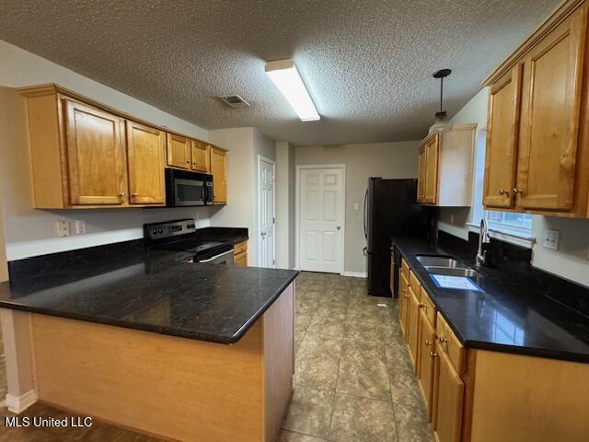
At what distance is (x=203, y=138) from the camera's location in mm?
3725

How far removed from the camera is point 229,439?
1.35m

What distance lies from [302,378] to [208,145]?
2.81 m

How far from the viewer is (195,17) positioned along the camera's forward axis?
1.45m

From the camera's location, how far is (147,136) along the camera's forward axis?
239cm

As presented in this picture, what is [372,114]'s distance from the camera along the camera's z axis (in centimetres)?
308

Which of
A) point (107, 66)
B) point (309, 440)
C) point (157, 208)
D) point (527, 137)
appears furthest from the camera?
point (157, 208)

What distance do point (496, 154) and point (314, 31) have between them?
4.25 ft

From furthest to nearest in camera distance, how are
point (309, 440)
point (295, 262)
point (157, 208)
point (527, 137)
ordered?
point (295, 262)
point (157, 208)
point (309, 440)
point (527, 137)

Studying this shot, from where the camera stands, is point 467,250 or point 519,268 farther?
point 467,250

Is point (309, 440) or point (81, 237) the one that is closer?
point (309, 440)

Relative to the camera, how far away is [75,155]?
1791 mm

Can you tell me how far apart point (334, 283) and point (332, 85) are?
3.14m

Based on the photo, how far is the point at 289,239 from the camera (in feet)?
15.5

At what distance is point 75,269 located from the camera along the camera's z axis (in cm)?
198

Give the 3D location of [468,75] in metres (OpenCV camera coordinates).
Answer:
(1.43, -1.19, 2.10)

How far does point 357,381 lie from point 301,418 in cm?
56

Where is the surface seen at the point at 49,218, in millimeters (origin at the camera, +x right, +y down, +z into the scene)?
(-1810, -17, 1887)

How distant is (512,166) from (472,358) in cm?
96

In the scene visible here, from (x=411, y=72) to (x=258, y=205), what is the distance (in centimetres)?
247

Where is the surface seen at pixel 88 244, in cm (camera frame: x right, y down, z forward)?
(-175, 20, 218)

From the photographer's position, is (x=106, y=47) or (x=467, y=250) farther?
(x=467, y=250)

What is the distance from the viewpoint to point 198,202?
303cm
